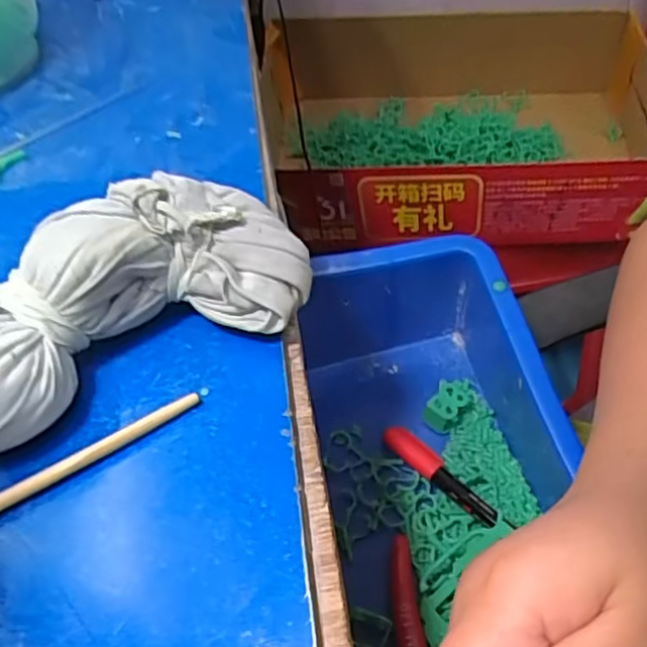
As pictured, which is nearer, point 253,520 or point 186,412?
point 253,520

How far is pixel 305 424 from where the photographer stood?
225 millimetres

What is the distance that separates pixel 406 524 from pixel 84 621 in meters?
0.187

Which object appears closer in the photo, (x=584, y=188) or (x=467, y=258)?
(x=467, y=258)

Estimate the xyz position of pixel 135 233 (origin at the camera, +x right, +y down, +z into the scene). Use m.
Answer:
(-0.057, -0.025, 0.232)

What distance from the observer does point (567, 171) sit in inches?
23.36

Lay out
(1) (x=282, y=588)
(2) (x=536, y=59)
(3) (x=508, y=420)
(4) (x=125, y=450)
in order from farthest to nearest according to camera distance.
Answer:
(2) (x=536, y=59) > (3) (x=508, y=420) > (4) (x=125, y=450) > (1) (x=282, y=588)

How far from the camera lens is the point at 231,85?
35.3 cm

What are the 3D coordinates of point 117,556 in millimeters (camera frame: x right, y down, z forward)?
(-61, 72, 199)

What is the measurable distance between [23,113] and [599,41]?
643mm

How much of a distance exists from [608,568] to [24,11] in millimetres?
368

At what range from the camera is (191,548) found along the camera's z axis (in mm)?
195

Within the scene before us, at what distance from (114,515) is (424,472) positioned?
0.603 feet

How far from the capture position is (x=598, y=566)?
14.9 centimetres

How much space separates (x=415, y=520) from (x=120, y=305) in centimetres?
18.5

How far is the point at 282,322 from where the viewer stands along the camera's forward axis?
23.9cm

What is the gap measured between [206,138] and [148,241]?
0.115m

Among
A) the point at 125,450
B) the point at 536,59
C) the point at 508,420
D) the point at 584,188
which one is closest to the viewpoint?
the point at 125,450

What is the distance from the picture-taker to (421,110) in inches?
33.60

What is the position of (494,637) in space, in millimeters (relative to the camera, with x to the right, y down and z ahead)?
(42, 79, 146)

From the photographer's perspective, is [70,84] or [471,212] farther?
[471,212]

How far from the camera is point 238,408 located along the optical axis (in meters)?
0.228

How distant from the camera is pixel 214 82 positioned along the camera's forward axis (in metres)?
0.360
